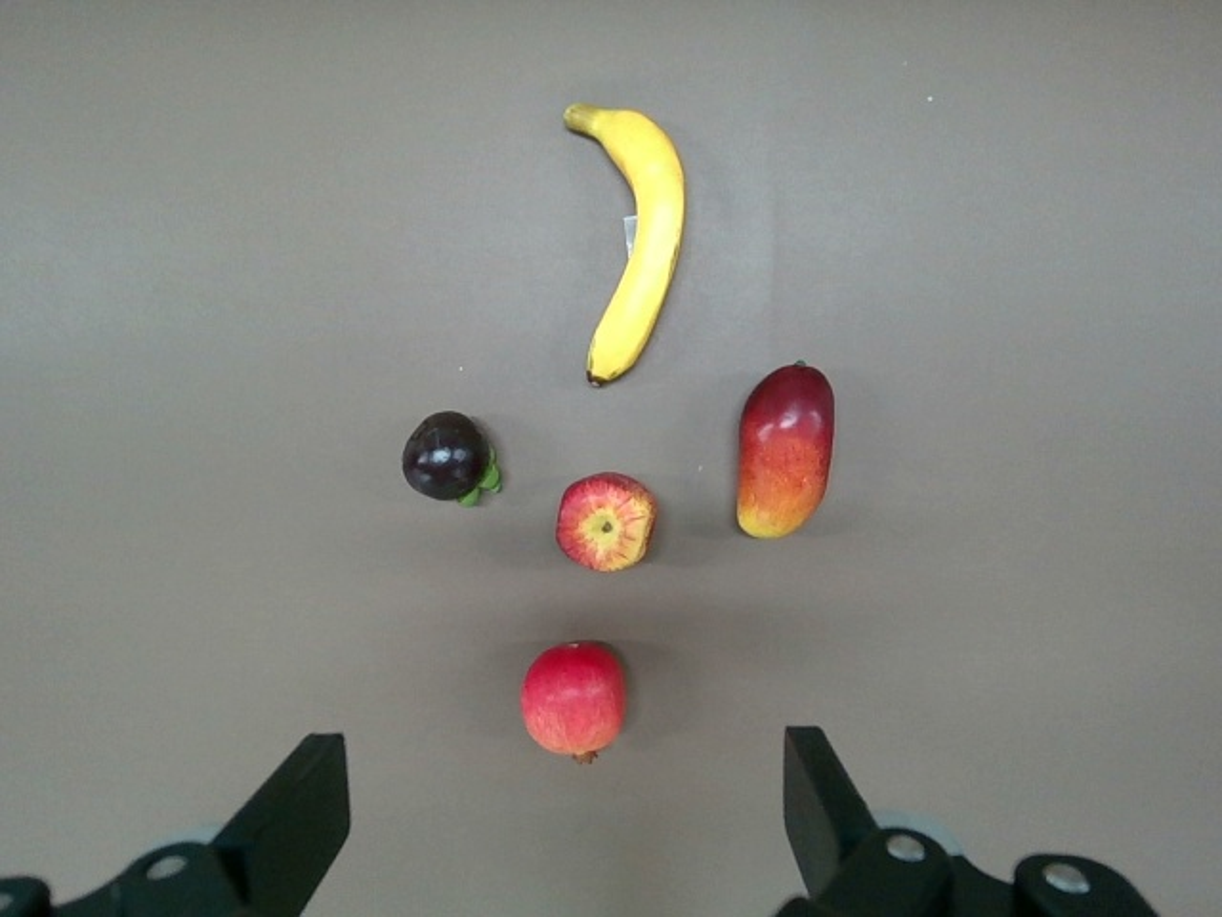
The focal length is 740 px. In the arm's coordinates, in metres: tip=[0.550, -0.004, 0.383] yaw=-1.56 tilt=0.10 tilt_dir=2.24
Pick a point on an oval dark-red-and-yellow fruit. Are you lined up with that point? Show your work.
Oval dark-red-and-yellow fruit: pixel (783, 453)
Spot straight below the gripper: (642, 479)
Gap right in the image ≈ 0.094 m
Gap up in the image ≈ 0.020 m
Image right, in the arm's axes = (cos(yaw), sin(yaw)) = (cos(-1.56), sin(-1.56)) = (0.011, -1.000)
Image up, in the arm's axes = (-sin(yaw), cos(yaw)) = (1.000, 0.011)
Move = gap right × image right + gap up × image up = 0.094 × (0.011, -1.000) + 0.020 × (1.000, 0.011) = (0.021, -0.094) m
Target = tip + move = (0.550, -0.004) + (0.021, -0.094) = (0.571, -0.098) m
Length of the move = √(0.021² + (-0.094)²) = 0.096 m
Lined up (within 0.02 m)? 0.096 ≥ 0.02, so no
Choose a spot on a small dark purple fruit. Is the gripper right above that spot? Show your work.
Small dark purple fruit: pixel (449, 457)
Spot straight below the gripper: (642, 479)
Gap right in the image ≈ -0.129 m
Gap up in the image ≈ 0.021 m
Image right, in the arm's axes = (cos(yaw), sin(yaw)) = (cos(-1.56), sin(-1.56)) = (0.011, -1.000)
Image up, in the arm's axes = (-sin(yaw), cos(yaw)) = (1.000, 0.011)
Move = gap right × image right + gap up × image up = -0.129 × (0.011, -1.000) + 0.021 × (1.000, 0.011) = (0.020, 0.129) m
Target = tip + move = (0.550, -0.004) + (0.020, 0.129) = (0.570, 0.125) m
Length of the move = √(0.020² + 0.129²) = 0.131 m
Lined up (within 0.02 m)? 0.131 ≥ 0.02, so no
